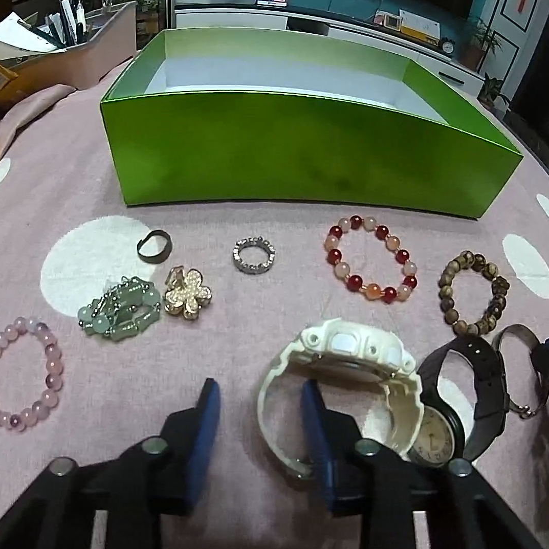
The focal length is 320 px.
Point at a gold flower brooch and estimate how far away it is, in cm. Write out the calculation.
Position in the image: (188, 293)
Endpoints: (165, 287), (210, 300)
Size in pixels = √((210 - 165)² + (300 - 287)²) = 47 px
Real size ≈ 2.2 cm
Distance = focal length × real size / size in pixels = 320 × 2.2 / 47 = 15.0 cm
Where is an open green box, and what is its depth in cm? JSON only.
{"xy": [301, 152], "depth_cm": 15.7}
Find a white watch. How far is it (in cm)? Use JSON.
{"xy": [342, 388], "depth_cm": 13.5}
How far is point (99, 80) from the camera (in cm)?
29.9
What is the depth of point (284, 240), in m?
0.174
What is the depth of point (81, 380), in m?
0.124
